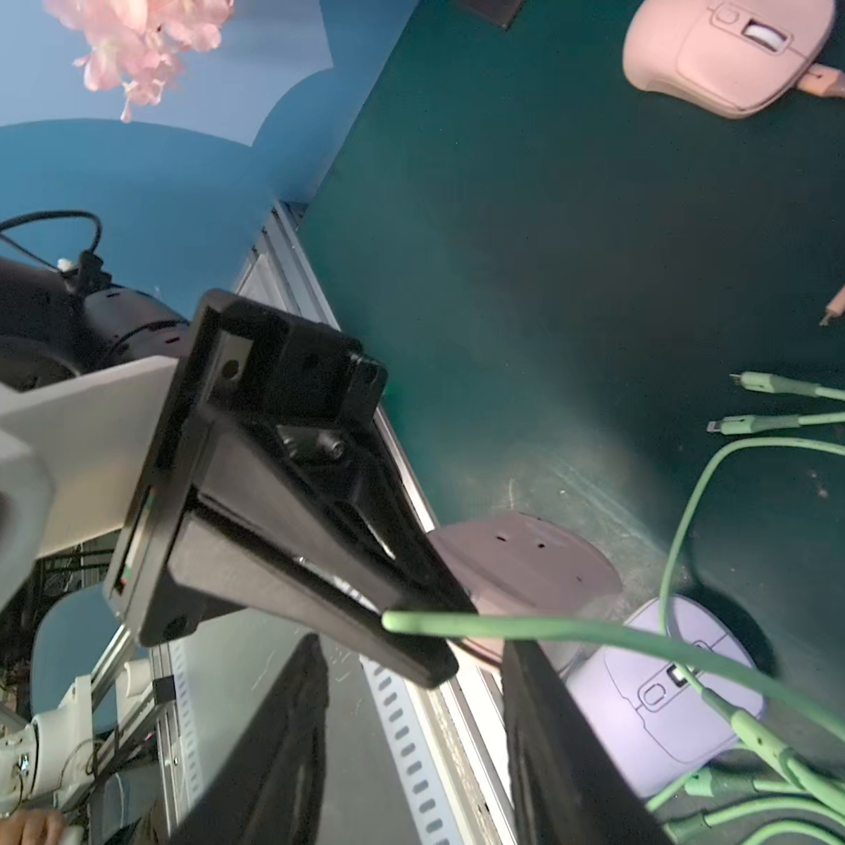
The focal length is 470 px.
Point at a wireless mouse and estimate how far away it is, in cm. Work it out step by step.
Position in the image: (723, 54)
Edge pixels: (623, 59), (813, 59)
Apparent size = 813 - 623 = 190 px
Physical size ≈ 9.9 cm
Depth = focal length · physical size / apparent size = 470 · 9.9 / 190 = 24.5 cm
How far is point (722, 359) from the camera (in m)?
0.252
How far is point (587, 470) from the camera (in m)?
0.293
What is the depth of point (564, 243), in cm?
32.8
